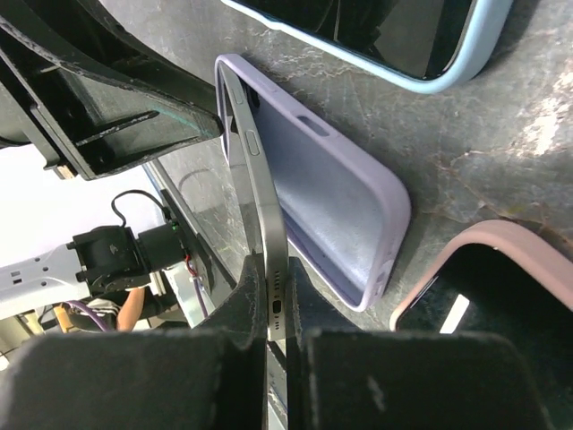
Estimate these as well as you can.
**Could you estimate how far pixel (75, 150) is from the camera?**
around 19.5 cm

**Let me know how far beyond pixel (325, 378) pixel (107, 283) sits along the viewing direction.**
around 42.1 cm

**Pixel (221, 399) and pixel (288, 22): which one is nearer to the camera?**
pixel (221, 399)

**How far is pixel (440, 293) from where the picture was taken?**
around 11.2 cm

